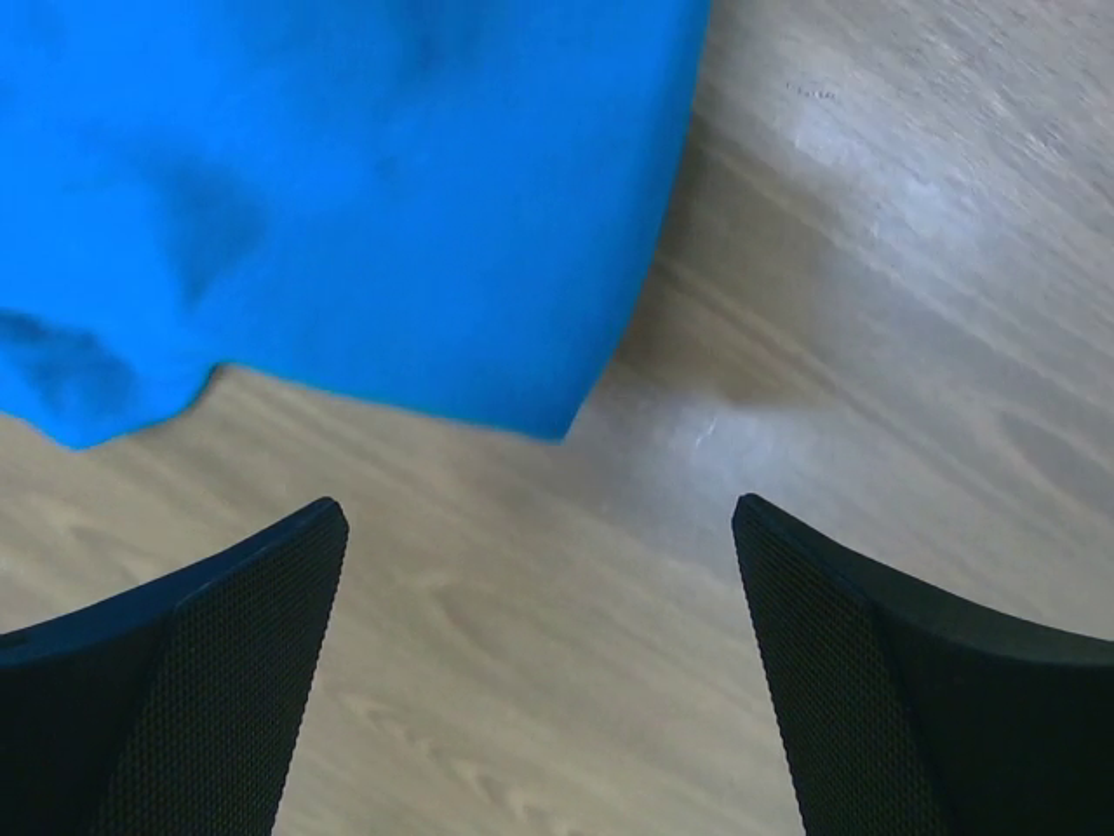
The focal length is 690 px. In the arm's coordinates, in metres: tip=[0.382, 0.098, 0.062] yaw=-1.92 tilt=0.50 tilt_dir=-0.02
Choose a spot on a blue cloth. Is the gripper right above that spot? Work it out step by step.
Blue cloth: at (389, 201)
Going straight down, the gripper lands at: (569, 435)
Error right in the picture ≈ -0.030 m
Error up in the picture ≈ 0.064 m
Picture right, in the arm's axes = (cos(yaw), sin(yaw)) = (cos(-1.92), sin(-1.92)) = (-0.342, -0.940)
Picture up, in the arm's axes = (-sin(yaw), cos(yaw)) = (0.940, -0.342)
Move = error right × picture right + error up × picture up = -0.030 × (-0.342, -0.940) + 0.064 × (0.940, -0.342) = (0.070, 0.006) m
Goal = tip + move = (0.382, 0.098) + (0.070, 0.006) = (0.452, 0.104) m
Distance to move = √(0.070² + 0.006²) = 0.070 m
Lined up (within 0.02 m)? 0.070 ≥ 0.02, so no
